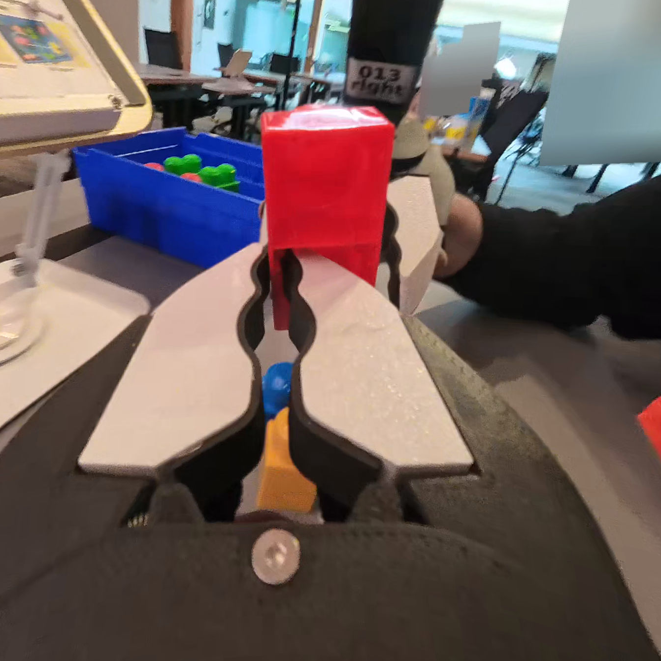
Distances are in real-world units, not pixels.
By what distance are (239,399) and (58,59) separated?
0.318 metres

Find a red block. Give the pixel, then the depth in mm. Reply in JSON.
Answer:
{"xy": [326, 176], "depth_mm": 94}

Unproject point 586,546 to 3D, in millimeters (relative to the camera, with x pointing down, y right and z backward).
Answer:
(28, 34, -63)

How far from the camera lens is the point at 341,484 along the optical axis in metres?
0.075

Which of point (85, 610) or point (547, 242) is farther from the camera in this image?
point (547, 242)

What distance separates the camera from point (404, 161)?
227mm

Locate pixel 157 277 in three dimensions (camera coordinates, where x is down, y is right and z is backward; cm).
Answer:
(-5.7, -18.5, -39.5)

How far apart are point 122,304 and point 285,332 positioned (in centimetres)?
15.3

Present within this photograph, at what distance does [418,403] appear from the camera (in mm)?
78

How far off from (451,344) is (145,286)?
31.4 cm

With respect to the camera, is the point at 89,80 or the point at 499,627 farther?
the point at 89,80

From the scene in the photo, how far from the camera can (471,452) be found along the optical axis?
2.83 inches

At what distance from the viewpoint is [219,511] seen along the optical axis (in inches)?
8.98

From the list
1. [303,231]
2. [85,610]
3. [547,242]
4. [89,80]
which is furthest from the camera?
[547,242]

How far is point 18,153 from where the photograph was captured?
204mm

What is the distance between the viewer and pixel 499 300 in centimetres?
44.7

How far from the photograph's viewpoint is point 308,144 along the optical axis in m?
0.088
